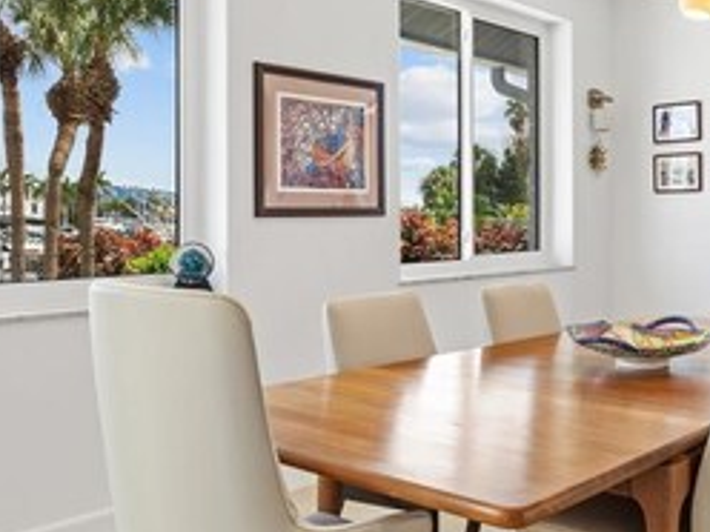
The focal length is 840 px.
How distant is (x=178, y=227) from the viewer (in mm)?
3410

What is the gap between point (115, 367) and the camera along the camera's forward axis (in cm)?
135

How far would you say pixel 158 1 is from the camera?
333cm

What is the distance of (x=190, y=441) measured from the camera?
4.14ft

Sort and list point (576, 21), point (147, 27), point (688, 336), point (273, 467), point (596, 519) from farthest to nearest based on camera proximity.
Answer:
point (576, 21) > point (147, 27) > point (688, 336) > point (596, 519) > point (273, 467)

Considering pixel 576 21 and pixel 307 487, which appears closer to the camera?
pixel 307 487

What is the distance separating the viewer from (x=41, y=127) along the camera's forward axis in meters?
3.09

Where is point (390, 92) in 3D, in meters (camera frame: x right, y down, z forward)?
(0.19, -0.81, 3.89)

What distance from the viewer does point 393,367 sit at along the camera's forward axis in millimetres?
2333

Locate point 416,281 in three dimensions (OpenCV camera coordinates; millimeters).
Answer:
(325, 72, 4127)

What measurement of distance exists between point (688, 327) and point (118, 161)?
2.10m

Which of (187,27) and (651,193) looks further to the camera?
(651,193)

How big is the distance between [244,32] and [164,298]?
2.31m

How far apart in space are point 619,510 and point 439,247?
8.92ft

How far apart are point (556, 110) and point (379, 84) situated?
1.67m

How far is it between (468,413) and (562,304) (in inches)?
133

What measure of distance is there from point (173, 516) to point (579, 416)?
32.1 inches

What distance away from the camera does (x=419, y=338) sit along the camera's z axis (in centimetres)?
270

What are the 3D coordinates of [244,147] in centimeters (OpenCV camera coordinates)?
(-40, -47, 336)

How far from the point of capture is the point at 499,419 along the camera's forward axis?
5.58ft

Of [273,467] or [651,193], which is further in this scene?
[651,193]

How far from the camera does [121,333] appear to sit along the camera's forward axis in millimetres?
1321

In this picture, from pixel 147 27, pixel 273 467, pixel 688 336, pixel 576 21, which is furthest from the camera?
pixel 576 21
